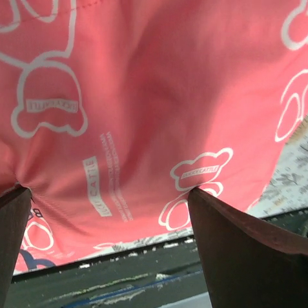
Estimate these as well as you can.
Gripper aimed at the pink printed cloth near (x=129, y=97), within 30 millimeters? No.
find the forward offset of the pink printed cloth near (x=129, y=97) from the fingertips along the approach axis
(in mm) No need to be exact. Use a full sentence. Along the gripper's pointing direction, the pink printed cloth near (x=129, y=97) lies ahead of the fingertips by 17 millimeters.
